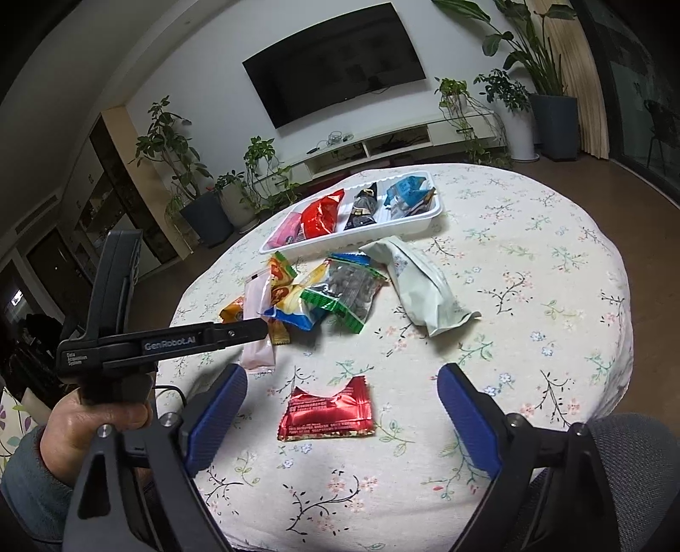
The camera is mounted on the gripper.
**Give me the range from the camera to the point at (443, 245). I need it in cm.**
28.1 centimetres

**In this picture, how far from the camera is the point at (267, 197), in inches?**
83.5 inches

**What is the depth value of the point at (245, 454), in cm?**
16.9 centimetres

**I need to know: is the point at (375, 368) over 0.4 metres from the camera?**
no

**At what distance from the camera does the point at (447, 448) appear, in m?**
0.126 metres

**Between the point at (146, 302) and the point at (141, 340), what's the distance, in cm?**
291.7 centimetres

